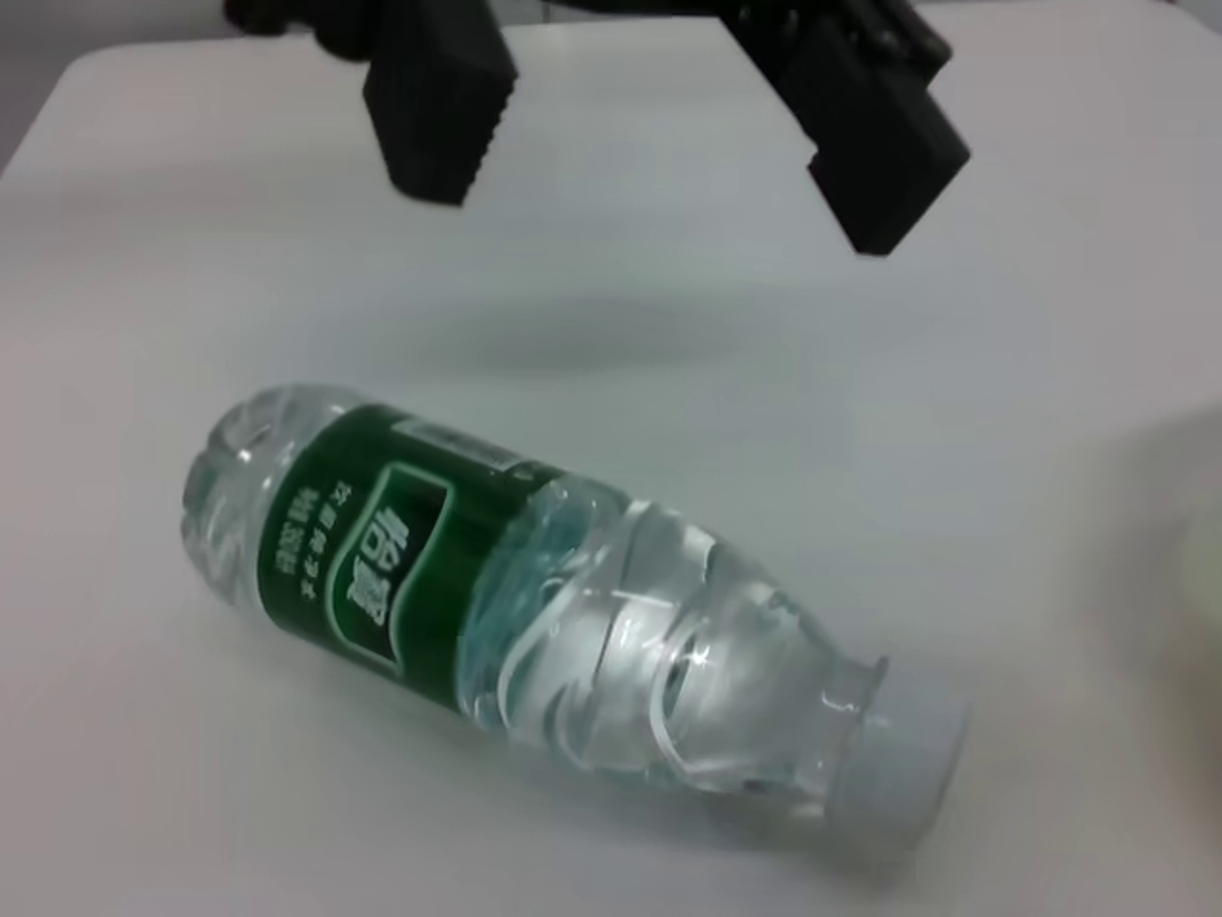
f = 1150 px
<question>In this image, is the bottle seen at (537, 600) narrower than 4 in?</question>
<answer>yes</answer>
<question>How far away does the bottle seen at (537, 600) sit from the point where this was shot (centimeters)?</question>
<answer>23.4 cm</answer>
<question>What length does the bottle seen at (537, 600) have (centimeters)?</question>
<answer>18.0 cm</answer>
